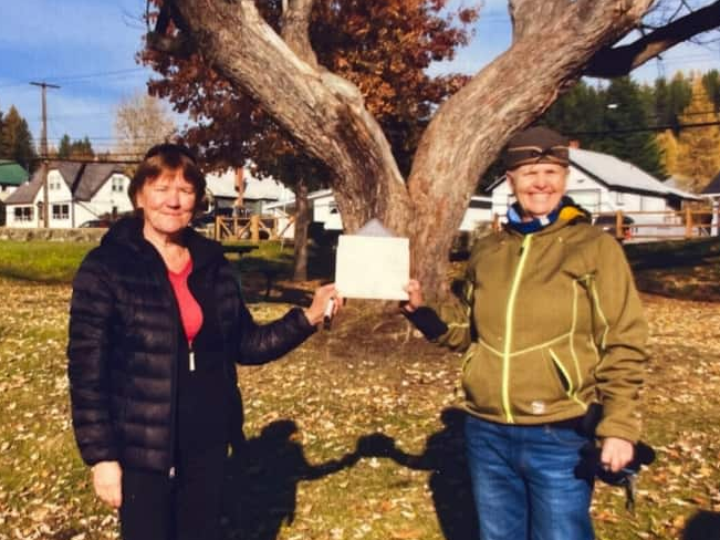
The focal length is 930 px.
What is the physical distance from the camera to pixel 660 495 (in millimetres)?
6015

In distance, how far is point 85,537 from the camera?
19.0 ft

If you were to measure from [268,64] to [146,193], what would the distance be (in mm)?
5419

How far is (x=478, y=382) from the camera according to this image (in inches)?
138

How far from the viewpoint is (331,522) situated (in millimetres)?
5700

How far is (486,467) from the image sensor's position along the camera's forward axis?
3603 mm

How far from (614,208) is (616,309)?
2117 inches

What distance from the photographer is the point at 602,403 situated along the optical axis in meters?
3.38

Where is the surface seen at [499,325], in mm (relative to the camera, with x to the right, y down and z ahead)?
(523, 211, 3505)

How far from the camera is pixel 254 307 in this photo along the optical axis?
13.5m

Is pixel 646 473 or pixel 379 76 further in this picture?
pixel 379 76

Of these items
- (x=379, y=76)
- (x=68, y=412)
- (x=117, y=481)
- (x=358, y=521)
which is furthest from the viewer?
(x=379, y=76)

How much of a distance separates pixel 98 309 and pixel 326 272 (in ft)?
71.0

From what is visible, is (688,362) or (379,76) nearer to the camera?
(688,362)

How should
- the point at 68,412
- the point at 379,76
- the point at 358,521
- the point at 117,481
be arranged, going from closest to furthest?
1. the point at 117,481
2. the point at 358,521
3. the point at 68,412
4. the point at 379,76

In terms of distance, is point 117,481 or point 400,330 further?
point 400,330

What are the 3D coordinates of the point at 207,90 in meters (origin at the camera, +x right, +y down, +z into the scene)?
(-3.62, -4.24, 22.01)

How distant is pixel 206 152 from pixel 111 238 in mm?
20031

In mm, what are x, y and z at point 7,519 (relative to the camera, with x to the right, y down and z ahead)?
(-2405, 1699, 6174)

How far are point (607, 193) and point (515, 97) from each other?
157 feet

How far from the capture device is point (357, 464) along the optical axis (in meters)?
6.64

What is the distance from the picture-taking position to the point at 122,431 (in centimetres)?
341

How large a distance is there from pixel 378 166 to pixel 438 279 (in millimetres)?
1250
